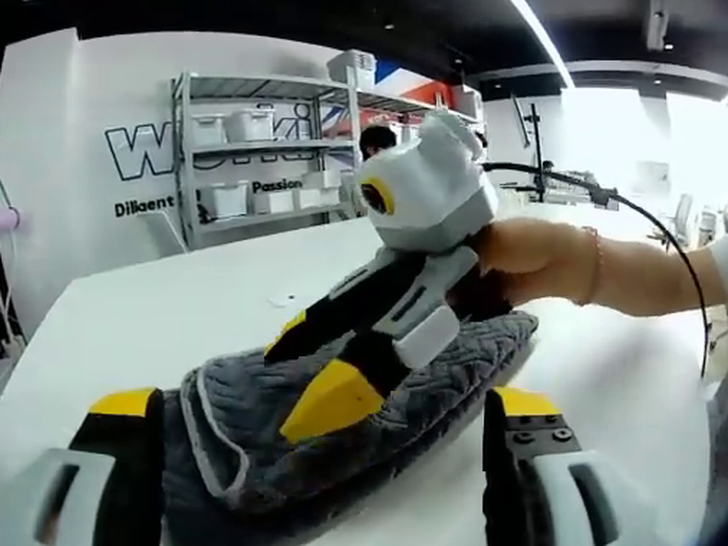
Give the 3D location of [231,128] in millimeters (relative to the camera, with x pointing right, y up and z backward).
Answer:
(-1049, 1158, -2073)

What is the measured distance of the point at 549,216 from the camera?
1188 millimetres

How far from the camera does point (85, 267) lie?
177.1cm

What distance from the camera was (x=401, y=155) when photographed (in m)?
0.16

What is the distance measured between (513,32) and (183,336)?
196.34 inches

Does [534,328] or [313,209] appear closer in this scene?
[534,328]

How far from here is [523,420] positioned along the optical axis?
0.263 ft

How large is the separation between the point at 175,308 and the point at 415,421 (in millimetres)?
442

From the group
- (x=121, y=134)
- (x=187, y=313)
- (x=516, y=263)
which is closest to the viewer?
(x=516, y=263)

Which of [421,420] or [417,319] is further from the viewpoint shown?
[421,420]

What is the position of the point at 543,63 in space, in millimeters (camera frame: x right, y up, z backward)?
(3261, 3526, -3646)

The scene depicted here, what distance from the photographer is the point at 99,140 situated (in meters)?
1.67

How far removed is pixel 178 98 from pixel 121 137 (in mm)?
638

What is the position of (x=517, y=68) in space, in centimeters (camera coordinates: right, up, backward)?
(283.5, 352.2, -394.9)

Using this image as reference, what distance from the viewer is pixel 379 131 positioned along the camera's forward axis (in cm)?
197.5

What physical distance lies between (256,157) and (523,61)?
4.80 meters

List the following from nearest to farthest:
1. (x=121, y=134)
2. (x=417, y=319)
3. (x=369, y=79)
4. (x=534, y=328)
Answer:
1. (x=417, y=319)
2. (x=534, y=328)
3. (x=121, y=134)
4. (x=369, y=79)

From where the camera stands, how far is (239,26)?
2225mm

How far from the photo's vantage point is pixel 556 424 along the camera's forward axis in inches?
2.91

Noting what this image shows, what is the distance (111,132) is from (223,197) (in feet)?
4.25

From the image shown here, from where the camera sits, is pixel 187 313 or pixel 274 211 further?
pixel 274 211

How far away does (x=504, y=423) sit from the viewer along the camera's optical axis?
8.0 cm

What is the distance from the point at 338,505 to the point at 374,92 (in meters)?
3.55
